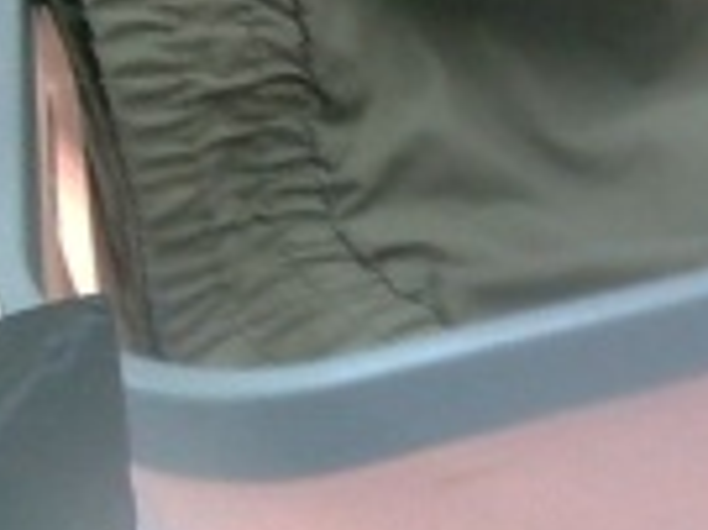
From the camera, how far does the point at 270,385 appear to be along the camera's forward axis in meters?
0.129

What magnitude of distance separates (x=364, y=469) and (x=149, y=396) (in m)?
0.029

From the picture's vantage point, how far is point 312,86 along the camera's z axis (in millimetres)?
245

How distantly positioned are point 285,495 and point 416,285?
0.093 m

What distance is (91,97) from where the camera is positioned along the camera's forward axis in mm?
225

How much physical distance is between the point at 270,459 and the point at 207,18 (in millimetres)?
121

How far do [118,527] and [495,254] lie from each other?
6.14 inches

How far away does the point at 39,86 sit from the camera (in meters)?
0.203

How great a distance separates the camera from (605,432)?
0.506ft

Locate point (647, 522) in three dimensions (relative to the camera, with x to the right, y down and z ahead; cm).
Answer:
(4.7, 4.1, 17.5)

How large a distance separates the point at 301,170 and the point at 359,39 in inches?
1.27

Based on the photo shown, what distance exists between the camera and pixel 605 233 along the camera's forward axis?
244 mm

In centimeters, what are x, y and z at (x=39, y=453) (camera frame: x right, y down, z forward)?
(-2.0, 1.2, 7.9)

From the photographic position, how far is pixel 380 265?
239 mm

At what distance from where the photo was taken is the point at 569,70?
26.2 cm

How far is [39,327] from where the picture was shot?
0.086 m

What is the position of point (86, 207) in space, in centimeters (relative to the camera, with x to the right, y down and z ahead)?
(-4.7, -1.0, 21.6)
